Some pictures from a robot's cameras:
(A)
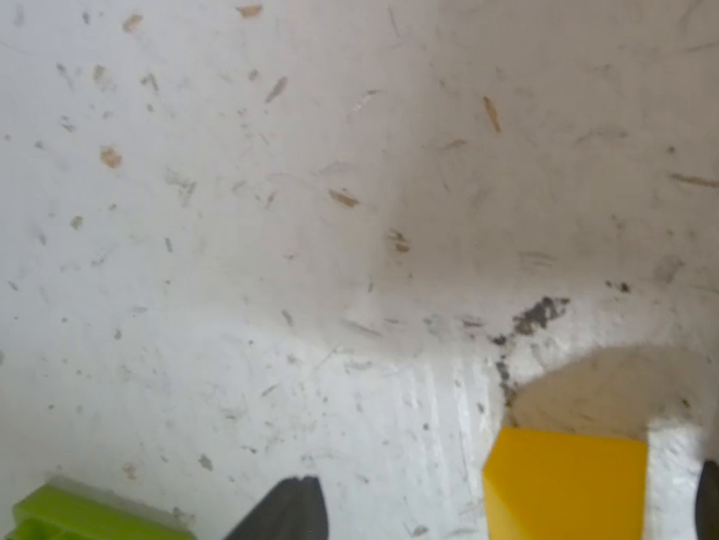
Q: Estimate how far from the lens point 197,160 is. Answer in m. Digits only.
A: 0.135
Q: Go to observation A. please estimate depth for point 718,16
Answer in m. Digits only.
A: 0.071
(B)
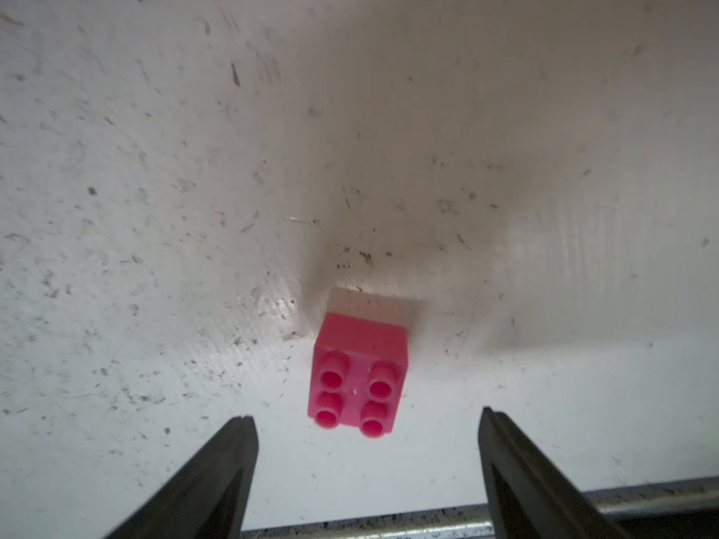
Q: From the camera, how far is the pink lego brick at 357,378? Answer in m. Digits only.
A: 0.105
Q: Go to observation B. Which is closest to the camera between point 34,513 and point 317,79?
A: point 317,79
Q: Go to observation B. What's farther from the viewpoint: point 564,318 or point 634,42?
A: point 564,318
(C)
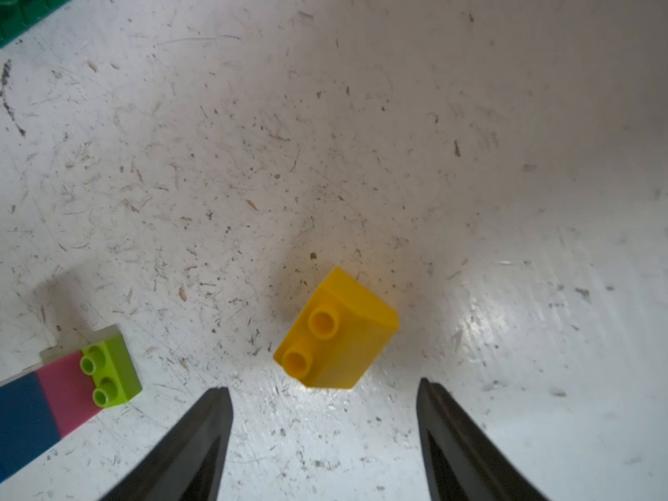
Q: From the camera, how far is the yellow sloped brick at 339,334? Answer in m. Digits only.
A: 0.093
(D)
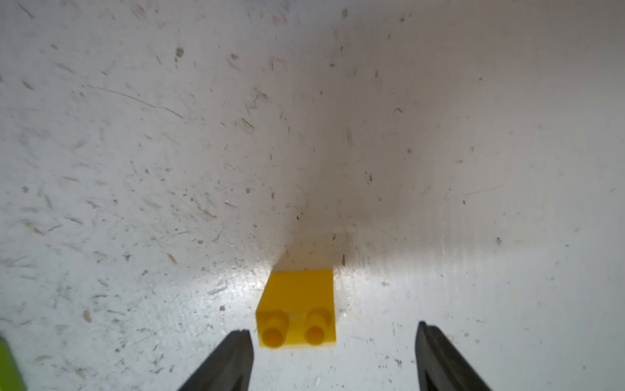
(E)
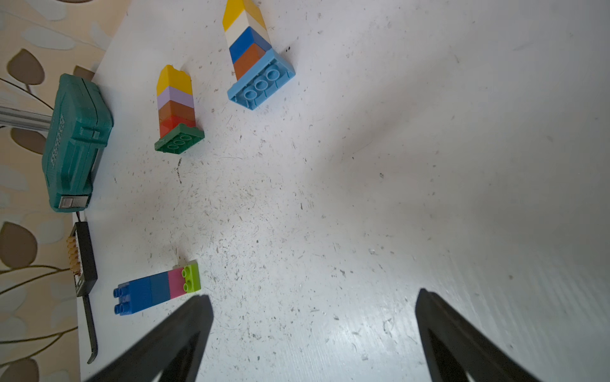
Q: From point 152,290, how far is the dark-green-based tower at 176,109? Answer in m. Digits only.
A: 0.206
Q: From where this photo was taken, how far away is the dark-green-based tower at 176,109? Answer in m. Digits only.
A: 0.277
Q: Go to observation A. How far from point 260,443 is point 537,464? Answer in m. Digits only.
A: 0.078
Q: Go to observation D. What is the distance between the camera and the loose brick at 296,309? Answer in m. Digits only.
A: 0.108
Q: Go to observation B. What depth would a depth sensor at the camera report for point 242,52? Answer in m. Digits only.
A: 0.091
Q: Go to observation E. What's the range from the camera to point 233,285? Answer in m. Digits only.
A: 0.245
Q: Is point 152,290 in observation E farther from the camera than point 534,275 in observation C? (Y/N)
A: Y.
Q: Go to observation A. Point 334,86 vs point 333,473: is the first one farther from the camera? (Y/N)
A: N.
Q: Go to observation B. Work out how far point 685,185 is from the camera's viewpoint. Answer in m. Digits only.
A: 0.094
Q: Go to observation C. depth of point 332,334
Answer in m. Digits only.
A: 0.091
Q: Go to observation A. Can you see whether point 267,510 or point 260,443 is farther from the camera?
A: point 260,443
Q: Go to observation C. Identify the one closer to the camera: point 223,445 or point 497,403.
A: point 223,445
